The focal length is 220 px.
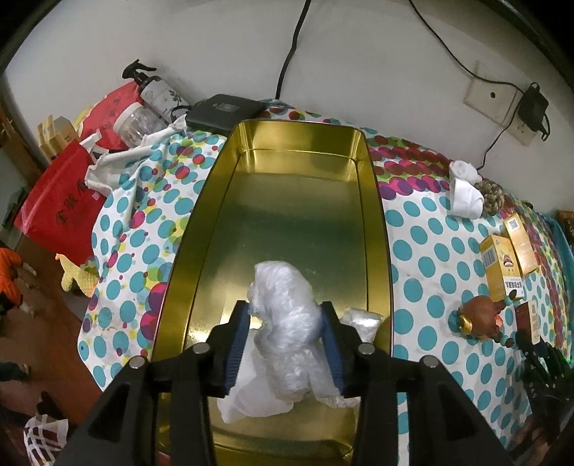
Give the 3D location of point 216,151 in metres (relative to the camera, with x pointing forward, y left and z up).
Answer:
(0.285, 0.097, 0.138)

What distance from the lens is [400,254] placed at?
0.683ft

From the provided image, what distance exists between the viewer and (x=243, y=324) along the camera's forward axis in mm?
101

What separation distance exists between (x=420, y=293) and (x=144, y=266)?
0.29 metres

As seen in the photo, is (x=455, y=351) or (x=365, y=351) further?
(x=455, y=351)

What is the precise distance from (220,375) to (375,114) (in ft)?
1.30

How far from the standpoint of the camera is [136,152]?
0.904 feet

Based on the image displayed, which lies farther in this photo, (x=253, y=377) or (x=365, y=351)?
(x=253, y=377)

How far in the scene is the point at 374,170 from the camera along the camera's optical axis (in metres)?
0.19

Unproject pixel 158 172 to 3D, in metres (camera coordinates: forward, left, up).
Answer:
(0.278, 0.187, 0.112)

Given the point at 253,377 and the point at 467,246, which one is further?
the point at 467,246

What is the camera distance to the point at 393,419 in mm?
41

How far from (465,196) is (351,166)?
0.16m

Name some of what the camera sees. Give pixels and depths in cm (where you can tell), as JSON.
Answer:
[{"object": "smaller clear packet", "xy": [361, 321]}, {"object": "crumpled clear plastic bag", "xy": [283, 287]}, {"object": "jar", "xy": [138, 122], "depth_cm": 27.0}, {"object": "long gold tin", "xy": [212, 201], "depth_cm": 20.3}, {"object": "spray bottle", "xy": [158, 93], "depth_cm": 29.2}]

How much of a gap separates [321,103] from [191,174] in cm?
24.7

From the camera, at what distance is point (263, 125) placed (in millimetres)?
241

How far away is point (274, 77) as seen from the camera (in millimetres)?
293

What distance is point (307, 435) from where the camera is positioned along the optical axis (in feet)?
0.42
